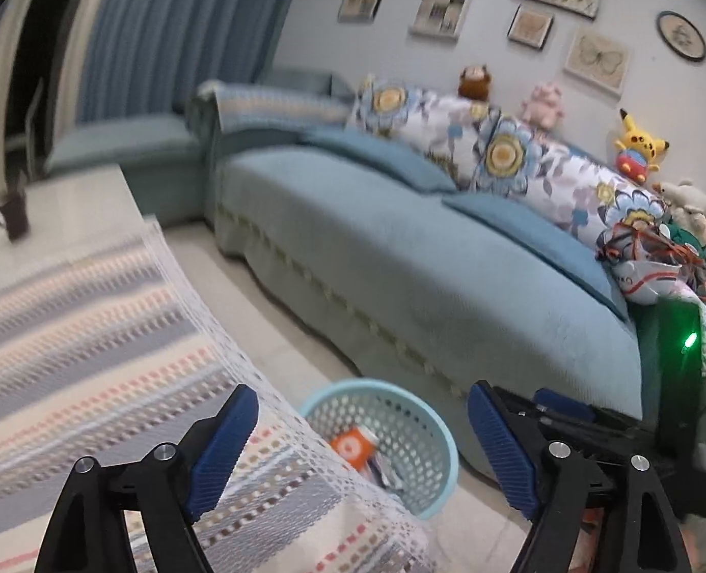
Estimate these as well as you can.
Please tell me the depth of the surface at (344,311) as seen from the camera. Report lengths in inches. Return JSON. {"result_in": 32.3}
please estimate depth for the surface at (379,378)
Report lengths in inches. Return JSON. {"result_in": 31.7}
The surface at (535,163) is how far from the camera? Report lengths in inches. Return JSON. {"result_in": 35.9}
closer one? the surface at (341,151) / the surface at (510,425)
Return JSON. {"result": "surface at (510,425)"}
Determine whether the surface at (163,113) is located at a distance greater than 50 inches from the camera. Return JSON. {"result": true}
